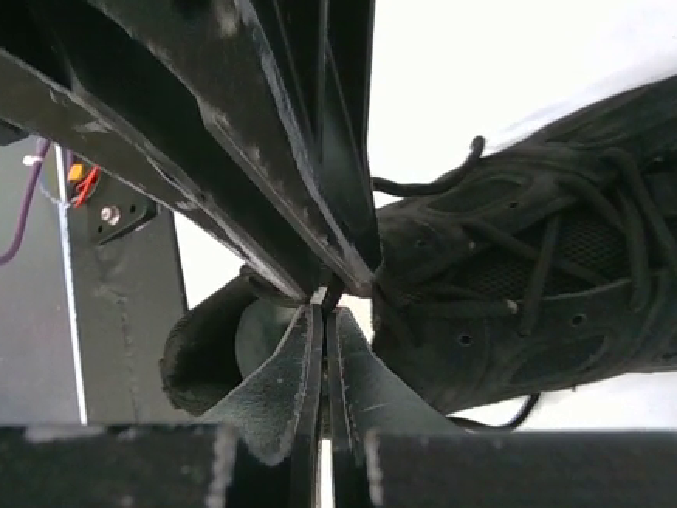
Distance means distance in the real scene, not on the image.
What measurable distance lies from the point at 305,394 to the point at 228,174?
2.22 inches

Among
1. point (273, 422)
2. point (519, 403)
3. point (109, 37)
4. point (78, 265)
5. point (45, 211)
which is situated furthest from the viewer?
point (45, 211)

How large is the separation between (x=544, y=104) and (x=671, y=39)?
0.05 metres

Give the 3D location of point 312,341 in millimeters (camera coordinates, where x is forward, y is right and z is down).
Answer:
(115, -5, 17)

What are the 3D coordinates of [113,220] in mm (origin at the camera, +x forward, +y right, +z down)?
(440, -164, -24)

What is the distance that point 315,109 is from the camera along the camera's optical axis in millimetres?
109

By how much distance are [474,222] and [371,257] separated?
0.189 ft

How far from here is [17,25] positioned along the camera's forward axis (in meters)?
0.09

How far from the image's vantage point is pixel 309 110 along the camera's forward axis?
10.9cm

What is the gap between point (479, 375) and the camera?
0.18 meters

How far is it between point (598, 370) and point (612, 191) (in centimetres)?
5.4

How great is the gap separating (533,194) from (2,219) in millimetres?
525

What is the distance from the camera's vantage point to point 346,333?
121 mm

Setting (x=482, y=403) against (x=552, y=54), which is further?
(x=552, y=54)

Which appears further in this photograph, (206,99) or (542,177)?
(542,177)

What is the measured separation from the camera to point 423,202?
0.690 ft

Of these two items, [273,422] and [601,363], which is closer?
[273,422]

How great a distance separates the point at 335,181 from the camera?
120mm

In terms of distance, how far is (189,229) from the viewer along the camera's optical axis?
1.319 ft

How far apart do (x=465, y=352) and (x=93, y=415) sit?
0.35 m

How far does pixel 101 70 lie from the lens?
0.333 feet

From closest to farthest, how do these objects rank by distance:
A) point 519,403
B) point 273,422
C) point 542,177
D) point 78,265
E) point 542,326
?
point 273,422 < point 542,326 < point 542,177 < point 519,403 < point 78,265

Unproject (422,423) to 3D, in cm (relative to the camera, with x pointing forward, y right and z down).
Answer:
(7.9, 1.1, 2.2)
